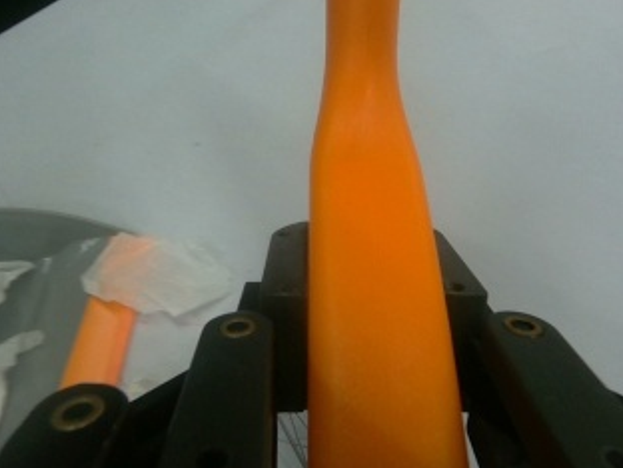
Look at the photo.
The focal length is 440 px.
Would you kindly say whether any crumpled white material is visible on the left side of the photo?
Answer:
Yes, there is some.
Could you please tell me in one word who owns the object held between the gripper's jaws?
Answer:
Unknown
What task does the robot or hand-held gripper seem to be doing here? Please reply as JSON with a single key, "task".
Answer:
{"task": "holding an orange object in the gripper, possibly to move it or to tidy up"}
For this photo, is the spot at pixel column 366, row 39 or the spot at pixel column 196, row 399 closer to the camera?
Answer:
the spot at pixel column 196, row 399
